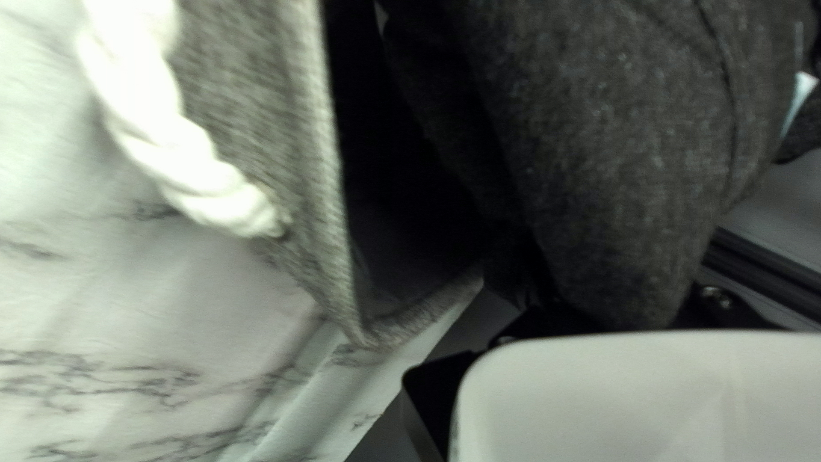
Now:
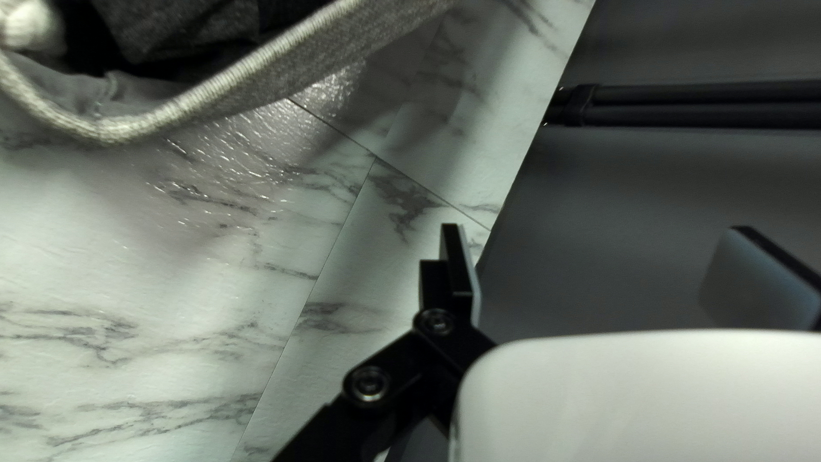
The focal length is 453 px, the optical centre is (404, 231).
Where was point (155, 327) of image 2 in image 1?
[216, 372]
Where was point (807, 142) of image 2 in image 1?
[755, 300]
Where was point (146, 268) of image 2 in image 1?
[225, 324]
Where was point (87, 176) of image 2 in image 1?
[204, 245]
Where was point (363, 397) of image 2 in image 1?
on the gripper
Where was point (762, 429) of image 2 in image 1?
on the gripper
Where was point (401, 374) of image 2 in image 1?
on the gripper
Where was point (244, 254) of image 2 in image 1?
[307, 307]
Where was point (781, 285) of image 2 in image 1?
on the gripper
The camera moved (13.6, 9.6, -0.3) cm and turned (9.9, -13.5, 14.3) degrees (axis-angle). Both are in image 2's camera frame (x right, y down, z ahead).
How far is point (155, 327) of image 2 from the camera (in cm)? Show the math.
Match in image 1: (216, 372)
Lens distortion: small
Without the rotation = (216, 372) rotated by (-9.9, 13.5, -14.3) degrees = (372, 483)
Parallax in x = 372 - 155 = 217 px
Pixels from centre = 372 - 404 = -32 px
Depth = (focal length * move right - pixels from centre * move ahead) / parallax = (453 * 13.6 - (-32) * (-0.3)) / 217 = (6160.8 - 9.6) / 217 = 6151.2 / 217 = 28.3 cm
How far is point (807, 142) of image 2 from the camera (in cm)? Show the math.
Match in image 1: (755, 300)
Lens distortion: small
Without the rotation = (755, 300) rotated by (-9.9, 13.5, -14.3) degrees = (1004, 279)
Parallax in x = 1004 - 807 = 197 px
Pixels from centre = 1004 - 404 = 600 px
Depth = (focal length * move right - pixels from centre * move ahead) / parallax = (453 * 13.6 - 600 * (-0.3)) / 197 = (6160.8 - (-180)) / 197 = 6340.8 / 197 = 32.2 cm
